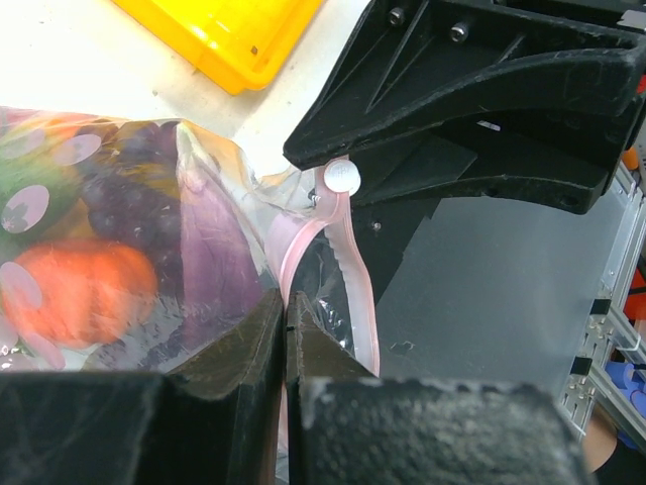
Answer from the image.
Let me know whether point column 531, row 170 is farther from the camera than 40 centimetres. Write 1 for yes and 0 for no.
0

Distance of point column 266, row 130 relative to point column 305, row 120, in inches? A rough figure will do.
about 12 inches

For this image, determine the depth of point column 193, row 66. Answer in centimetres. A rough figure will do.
about 44 centimetres

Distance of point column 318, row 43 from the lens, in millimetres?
about 525 millimetres

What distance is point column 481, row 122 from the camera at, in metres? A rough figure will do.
about 0.21 metres

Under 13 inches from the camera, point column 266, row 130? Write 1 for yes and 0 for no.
0

